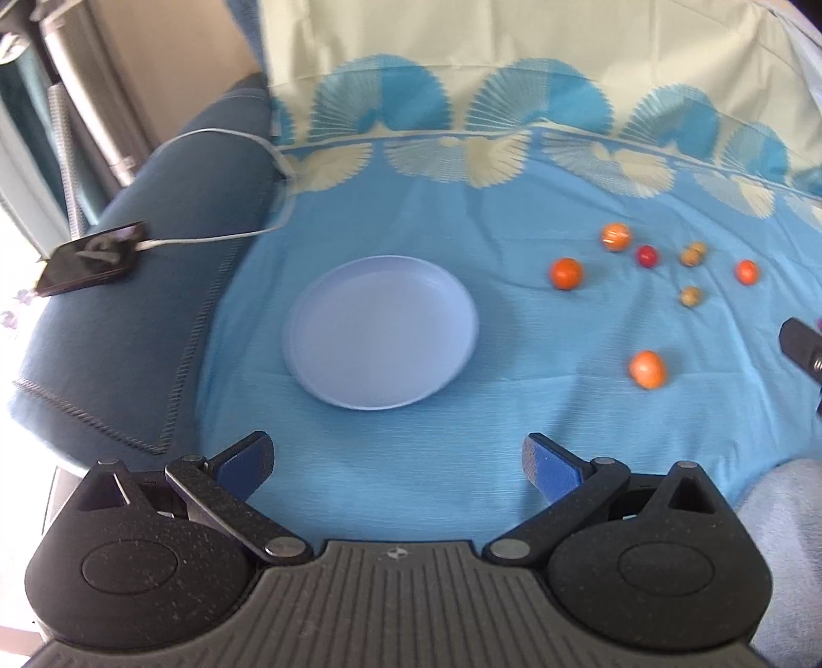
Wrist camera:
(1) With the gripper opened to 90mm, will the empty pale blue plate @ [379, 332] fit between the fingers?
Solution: no
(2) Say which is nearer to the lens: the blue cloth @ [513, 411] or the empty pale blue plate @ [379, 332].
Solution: the blue cloth
